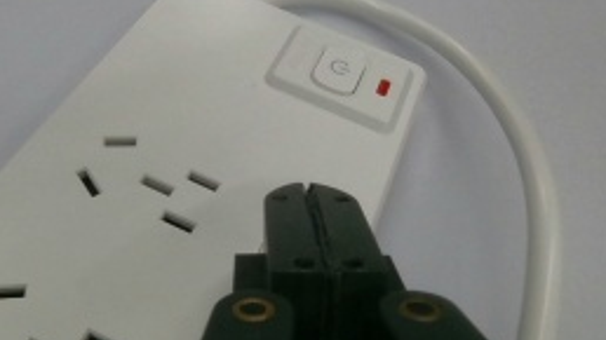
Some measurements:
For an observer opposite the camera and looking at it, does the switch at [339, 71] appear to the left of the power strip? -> yes
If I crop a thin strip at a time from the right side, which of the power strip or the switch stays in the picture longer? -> the power strip
